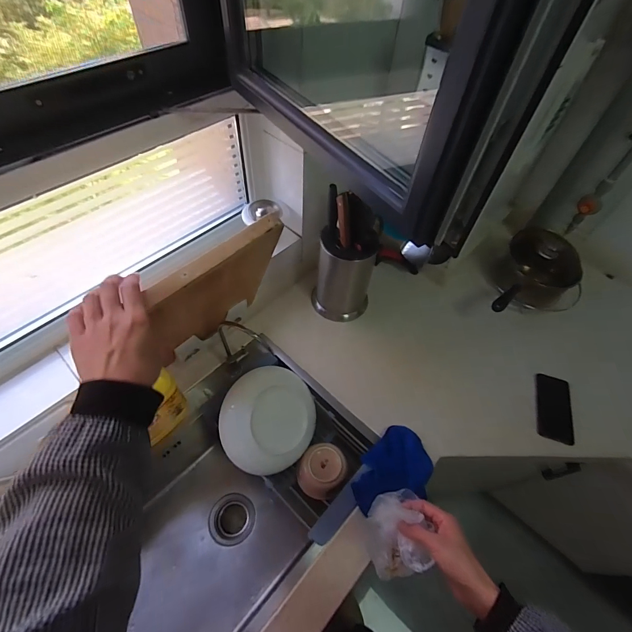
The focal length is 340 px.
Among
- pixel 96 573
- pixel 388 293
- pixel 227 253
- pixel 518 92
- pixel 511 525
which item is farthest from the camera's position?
pixel 511 525

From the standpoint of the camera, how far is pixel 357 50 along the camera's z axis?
2.452 ft

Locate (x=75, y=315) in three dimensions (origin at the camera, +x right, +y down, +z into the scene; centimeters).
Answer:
(-25.0, 0.0, 35.6)

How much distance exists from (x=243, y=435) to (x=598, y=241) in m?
1.301

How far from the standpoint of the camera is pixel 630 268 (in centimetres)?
113.0

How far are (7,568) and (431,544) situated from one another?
1.479 ft

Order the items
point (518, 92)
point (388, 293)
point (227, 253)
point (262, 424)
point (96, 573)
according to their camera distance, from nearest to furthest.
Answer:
point (96, 573), point (518, 92), point (227, 253), point (262, 424), point (388, 293)

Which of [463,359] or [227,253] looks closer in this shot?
[227,253]

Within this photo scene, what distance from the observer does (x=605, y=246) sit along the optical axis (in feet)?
3.804

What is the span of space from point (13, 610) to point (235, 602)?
2.160 feet

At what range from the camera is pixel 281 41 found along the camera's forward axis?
1.918ft

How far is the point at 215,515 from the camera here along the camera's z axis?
0.850 m

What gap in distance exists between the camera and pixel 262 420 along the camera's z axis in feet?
2.250

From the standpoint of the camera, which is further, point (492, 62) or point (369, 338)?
point (369, 338)

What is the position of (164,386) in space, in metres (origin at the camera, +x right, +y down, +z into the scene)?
(-0.278, 0.129, 0.629)

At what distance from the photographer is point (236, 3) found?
516mm

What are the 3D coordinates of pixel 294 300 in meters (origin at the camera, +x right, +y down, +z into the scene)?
(-0.064, -0.047, 1.024)

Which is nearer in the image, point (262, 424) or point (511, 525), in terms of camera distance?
point (262, 424)

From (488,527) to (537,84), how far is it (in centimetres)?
167.7

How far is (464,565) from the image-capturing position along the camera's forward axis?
17.03 inches

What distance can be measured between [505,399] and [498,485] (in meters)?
0.669

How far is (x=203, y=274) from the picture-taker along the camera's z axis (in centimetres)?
44.2

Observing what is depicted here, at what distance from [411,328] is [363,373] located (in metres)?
0.222
